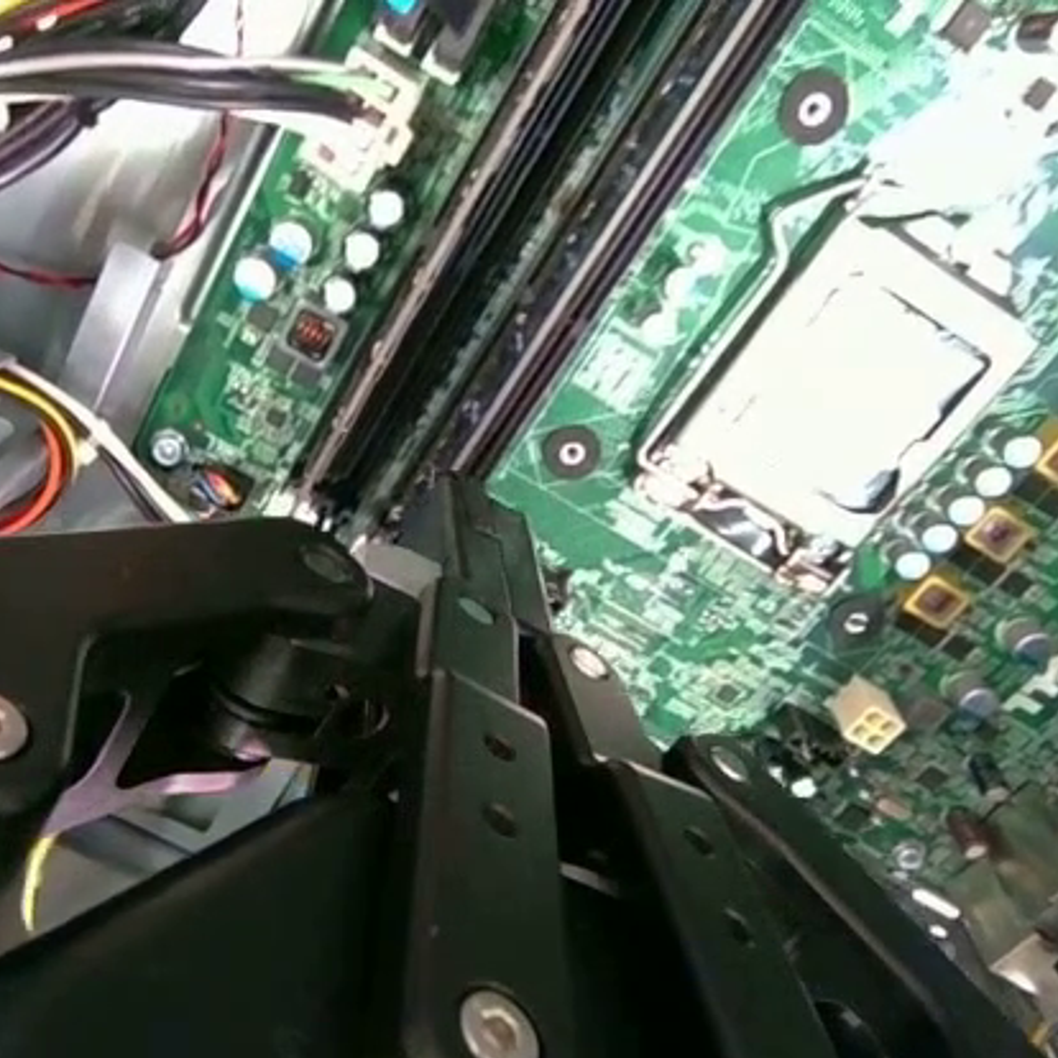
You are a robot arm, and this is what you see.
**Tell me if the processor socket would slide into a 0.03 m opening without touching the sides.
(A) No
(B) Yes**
(A) No

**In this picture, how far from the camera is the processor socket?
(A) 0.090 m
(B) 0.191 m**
(B) 0.191 m

